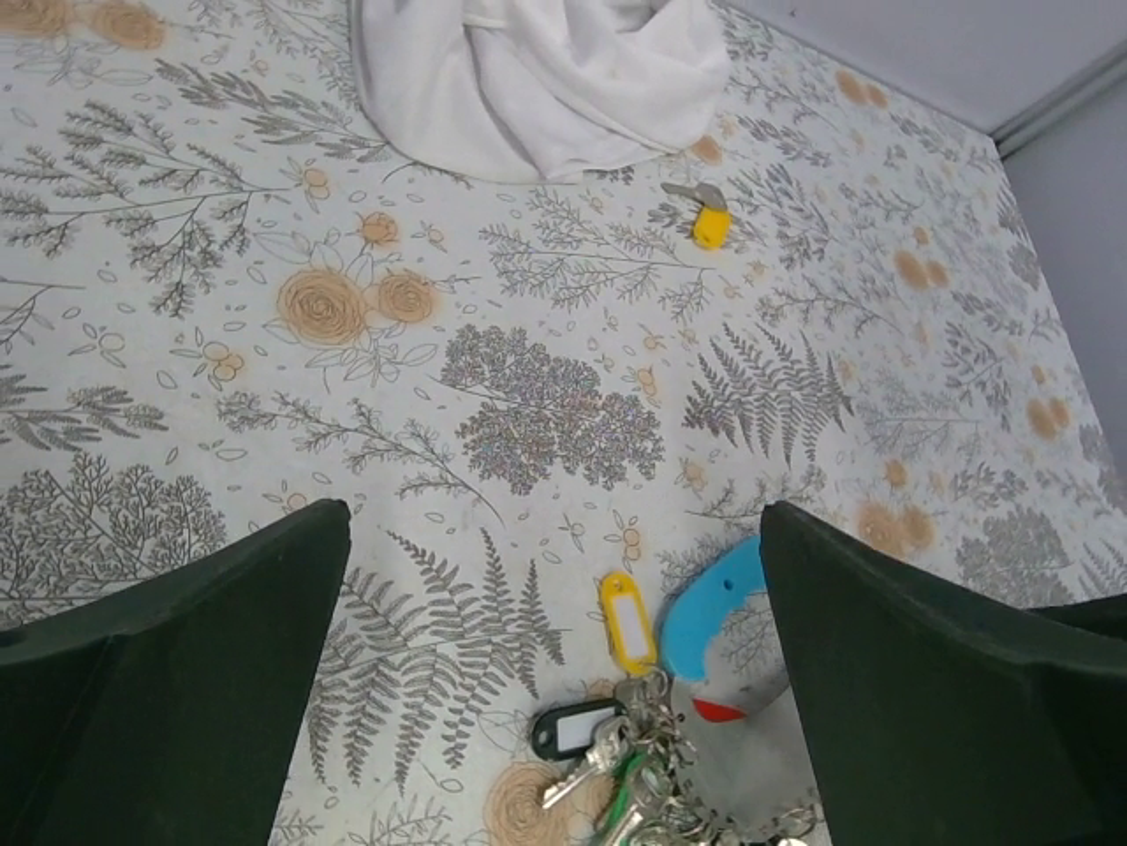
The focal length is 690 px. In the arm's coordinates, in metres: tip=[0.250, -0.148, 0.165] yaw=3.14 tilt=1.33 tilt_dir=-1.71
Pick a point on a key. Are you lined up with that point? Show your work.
Key: pixel (617, 735)
Where the gripper would land if lowered straight down: (369, 617)
Gap right in the picture ~ 0.116 m
Gap up in the picture ~ -0.044 m
Picture right, in the arm's axes = (cos(yaw), sin(yaw)) = (cos(3.14), sin(3.14)) = (-1.000, 0.002)
Picture up, in the arm's axes = (-sin(yaw), cos(yaw)) = (-0.002, -1.000)
Move = gap right * picture right + gap up * picture up = 0.116 * (-1.000, 0.002) + (-0.044) * (-0.002, -1.000) = (-0.116, 0.044) m
Target = tip + move = (0.250, -0.148) + (-0.116, 0.044) = (0.134, -0.104) m
Distance to move = sqrt((-0.116)**2 + 0.044**2) = 0.124 m
Lined up (within 0.02 m)? 0.124 >= 0.02, so no
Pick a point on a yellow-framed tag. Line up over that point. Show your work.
Yellow-framed tag: pixel (620, 598)
Where the gripper would land if lowered straight down: (369, 617)
Gap right in the picture ~ 0.119 m
Gap up in the picture ~ 0.017 m
Picture right, in the arm's axes = (cos(yaw), sin(yaw)) = (cos(3.14), sin(3.14)) = (-1.000, 0.002)
Picture up, in the arm's axes = (-sin(yaw), cos(yaw)) = (-0.002, -1.000)
Move = gap right * picture right + gap up * picture up = 0.119 * (-1.000, 0.002) + 0.017 * (-0.002, -1.000) = (-0.119, -0.017) m
Target = tip + move = (0.250, -0.148) + (-0.119, -0.017) = (0.131, -0.165) m
Distance to move = sqrt((-0.119)**2 + (-0.017)**2) = 0.120 m
Lined up before moving (within 0.02 m)? 0.120 >= 0.02, so no
